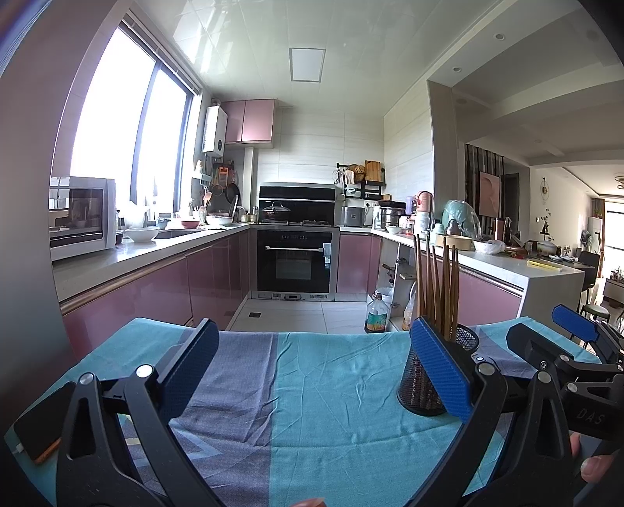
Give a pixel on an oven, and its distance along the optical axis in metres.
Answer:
(295, 267), 2.376 metres

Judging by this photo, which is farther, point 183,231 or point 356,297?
point 356,297

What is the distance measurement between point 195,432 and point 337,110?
10.239ft

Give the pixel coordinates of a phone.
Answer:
(37, 431)

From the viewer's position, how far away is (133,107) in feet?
3.47

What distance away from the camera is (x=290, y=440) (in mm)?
183

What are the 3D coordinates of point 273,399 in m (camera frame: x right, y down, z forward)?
(-0.047, 0.176, 0.245)

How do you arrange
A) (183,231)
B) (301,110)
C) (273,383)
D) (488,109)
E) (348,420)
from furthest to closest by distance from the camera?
1. (301,110)
2. (488,109)
3. (183,231)
4. (273,383)
5. (348,420)

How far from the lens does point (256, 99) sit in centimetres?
230.3

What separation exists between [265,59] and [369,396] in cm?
223.4

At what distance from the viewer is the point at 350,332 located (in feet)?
5.93

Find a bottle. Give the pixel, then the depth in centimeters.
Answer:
(376, 314), 172.7 centimeters

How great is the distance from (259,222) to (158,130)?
1.42 metres

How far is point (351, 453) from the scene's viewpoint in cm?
16.7

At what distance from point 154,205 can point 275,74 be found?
1598 millimetres

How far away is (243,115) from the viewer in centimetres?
233.0

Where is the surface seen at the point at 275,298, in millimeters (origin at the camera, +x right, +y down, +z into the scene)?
(-383, 484, 2407)

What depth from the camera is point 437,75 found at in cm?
136.6

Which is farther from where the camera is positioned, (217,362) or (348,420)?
(217,362)

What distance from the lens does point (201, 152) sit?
207.6 cm
